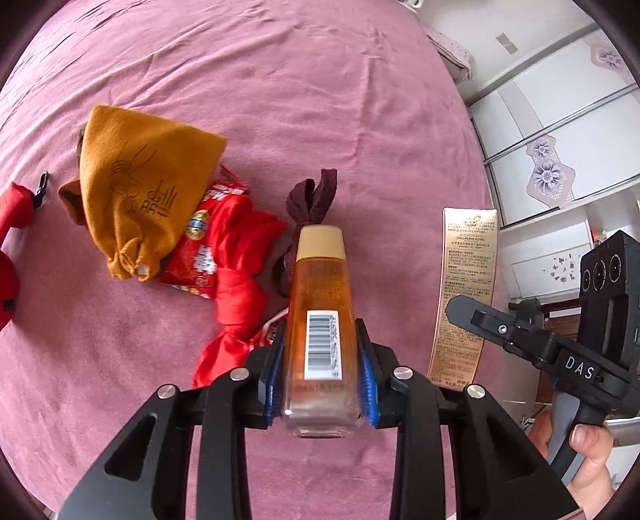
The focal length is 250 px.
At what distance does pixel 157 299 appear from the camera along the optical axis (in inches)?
6.33

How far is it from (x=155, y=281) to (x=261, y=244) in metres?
0.092

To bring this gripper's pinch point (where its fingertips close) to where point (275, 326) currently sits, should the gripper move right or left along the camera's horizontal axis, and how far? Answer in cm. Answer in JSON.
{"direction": "left", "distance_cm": 3.4}

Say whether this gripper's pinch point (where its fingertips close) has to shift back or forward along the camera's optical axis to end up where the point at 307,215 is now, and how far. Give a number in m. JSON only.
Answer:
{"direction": "forward", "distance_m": 0.042}

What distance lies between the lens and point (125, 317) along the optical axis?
14.7 cm

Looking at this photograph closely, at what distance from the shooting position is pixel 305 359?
3.40 inches

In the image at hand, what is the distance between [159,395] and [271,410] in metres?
0.039

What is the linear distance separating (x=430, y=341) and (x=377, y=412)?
0.229 metres

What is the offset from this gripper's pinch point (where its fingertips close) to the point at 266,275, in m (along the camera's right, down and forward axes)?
(-0.045, -0.028, 0.070)

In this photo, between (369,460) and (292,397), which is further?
(369,460)

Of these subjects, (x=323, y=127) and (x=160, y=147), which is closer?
(x=160, y=147)

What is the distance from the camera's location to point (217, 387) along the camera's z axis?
69mm

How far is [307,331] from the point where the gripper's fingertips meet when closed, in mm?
36

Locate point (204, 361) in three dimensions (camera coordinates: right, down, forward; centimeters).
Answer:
(-8.6, 6.9, 15.7)

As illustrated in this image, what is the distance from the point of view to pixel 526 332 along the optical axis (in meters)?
0.095

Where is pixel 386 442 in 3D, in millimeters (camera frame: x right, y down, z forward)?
(71, 191, 212)

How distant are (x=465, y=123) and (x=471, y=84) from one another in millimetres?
1624

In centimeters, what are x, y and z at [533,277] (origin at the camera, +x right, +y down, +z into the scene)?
(139.3, 6.2, 117.1)

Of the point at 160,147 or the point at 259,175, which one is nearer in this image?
the point at 160,147

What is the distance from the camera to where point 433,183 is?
32.5cm

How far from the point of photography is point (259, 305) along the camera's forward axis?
0.168 meters

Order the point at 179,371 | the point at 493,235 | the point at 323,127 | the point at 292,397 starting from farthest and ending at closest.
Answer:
the point at 323,127 → the point at 179,371 → the point at 493,235 → the point at 292,397

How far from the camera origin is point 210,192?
0.177 m

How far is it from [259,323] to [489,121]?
81.20 inches

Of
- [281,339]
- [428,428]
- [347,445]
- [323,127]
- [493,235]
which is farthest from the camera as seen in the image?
[323,127]

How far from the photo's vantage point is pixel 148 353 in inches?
5.87
